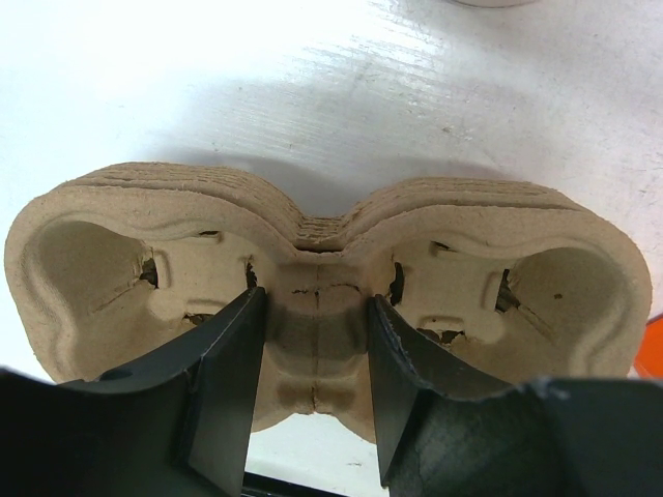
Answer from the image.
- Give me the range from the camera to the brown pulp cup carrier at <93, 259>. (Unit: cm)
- About 15.6 cm from the camera.
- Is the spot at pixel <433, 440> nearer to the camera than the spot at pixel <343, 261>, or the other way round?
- The nearer one is the spot at pixel <433, 440>.
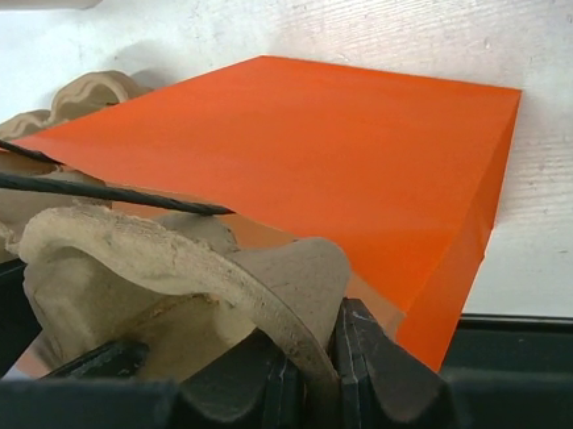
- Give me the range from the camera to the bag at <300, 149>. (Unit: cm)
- About 26.0 cm from the camera.
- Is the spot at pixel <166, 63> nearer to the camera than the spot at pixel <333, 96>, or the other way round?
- The nearer one is the spot at pixel <333, 96>.
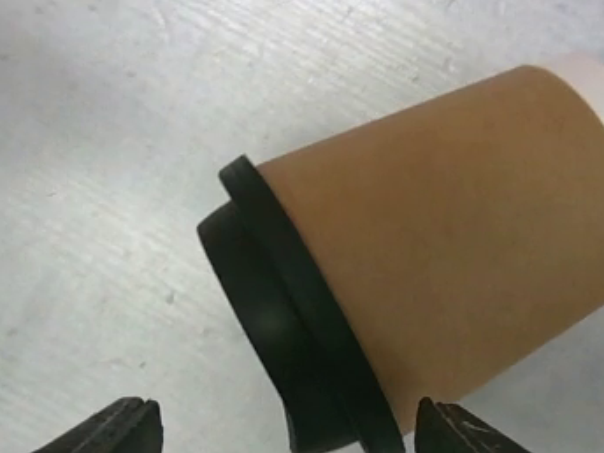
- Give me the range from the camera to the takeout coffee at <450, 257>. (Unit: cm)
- About 15.1 cm from the camera.
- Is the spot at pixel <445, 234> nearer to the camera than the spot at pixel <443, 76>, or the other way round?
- The nearer one is the spot at pixel <445, 234>.
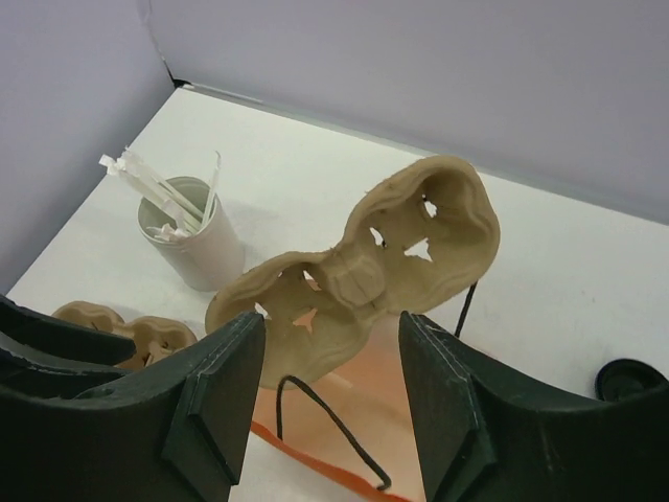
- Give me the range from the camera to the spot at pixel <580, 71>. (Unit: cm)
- About 53.4 cm from the camera.
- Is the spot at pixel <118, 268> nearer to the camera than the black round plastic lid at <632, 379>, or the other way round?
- The nearer one is the black round plastic lid at <632, 379>.
